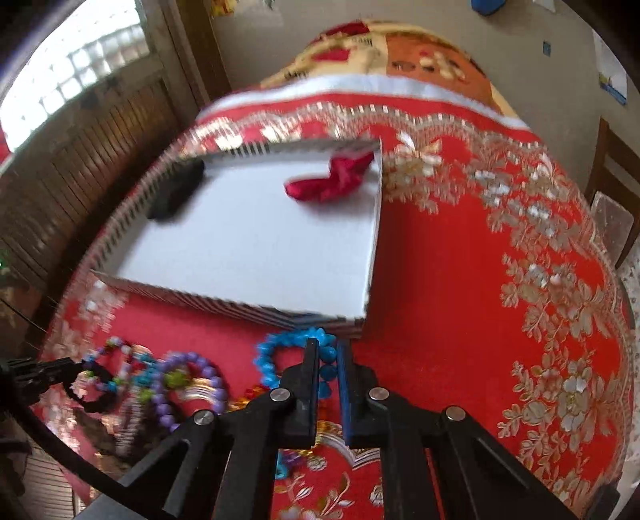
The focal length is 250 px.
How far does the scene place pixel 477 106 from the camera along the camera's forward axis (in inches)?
10.91

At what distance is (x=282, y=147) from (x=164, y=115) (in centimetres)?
54.9

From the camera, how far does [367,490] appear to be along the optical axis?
11.0cm

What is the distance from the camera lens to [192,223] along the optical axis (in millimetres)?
260

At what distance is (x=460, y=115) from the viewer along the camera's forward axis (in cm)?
27.7

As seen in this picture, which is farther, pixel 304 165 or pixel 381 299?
pixel 304 165

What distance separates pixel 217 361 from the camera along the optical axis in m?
0.17

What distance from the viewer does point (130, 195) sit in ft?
1.20

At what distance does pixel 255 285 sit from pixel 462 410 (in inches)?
6.89

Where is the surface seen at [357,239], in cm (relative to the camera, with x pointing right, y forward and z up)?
(3.0, 21.1, 3.9)

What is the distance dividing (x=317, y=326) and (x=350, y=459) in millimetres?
89

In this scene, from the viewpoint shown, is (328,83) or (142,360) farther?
(328,83)

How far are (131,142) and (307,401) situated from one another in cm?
72.3

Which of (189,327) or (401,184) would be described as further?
(401,184)

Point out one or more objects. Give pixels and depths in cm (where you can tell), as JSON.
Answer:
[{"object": "red satin bow", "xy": [331, 182], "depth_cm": 22.1}, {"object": "striped tray", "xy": [224, 298]}, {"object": "blue bead bracelet", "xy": [294, 348]}]

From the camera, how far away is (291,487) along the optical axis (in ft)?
0.38

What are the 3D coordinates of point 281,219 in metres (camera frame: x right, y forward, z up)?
(-0.040, 0.237, 0.064)

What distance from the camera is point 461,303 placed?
0.17 metres
